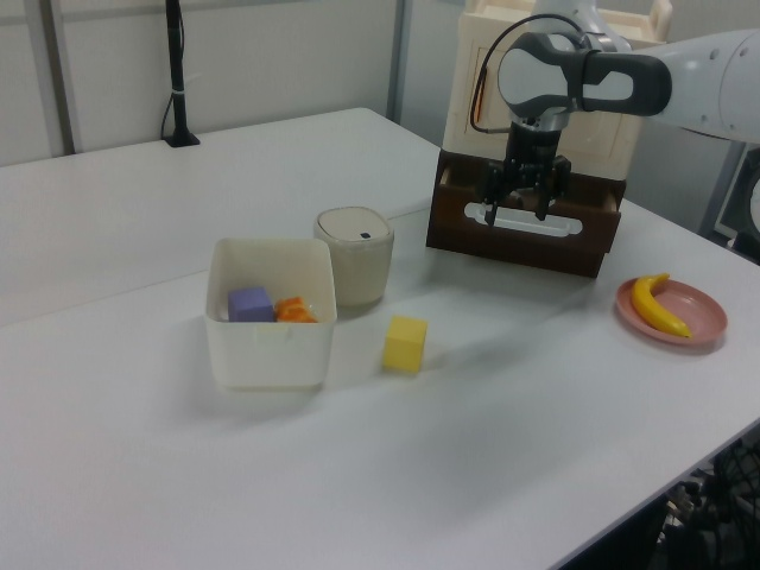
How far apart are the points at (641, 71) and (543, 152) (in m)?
0.314
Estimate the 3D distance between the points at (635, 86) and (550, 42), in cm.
15.9
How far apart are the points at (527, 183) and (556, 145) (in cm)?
7.7
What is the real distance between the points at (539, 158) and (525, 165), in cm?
3.5
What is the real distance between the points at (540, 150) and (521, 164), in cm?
4.4
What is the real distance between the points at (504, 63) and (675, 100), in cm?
23.5
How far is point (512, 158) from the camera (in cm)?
107.5
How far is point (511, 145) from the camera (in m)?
1.071
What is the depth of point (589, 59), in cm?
79.3
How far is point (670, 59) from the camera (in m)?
0.728
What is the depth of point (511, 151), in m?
1.074
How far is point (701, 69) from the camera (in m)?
0.710
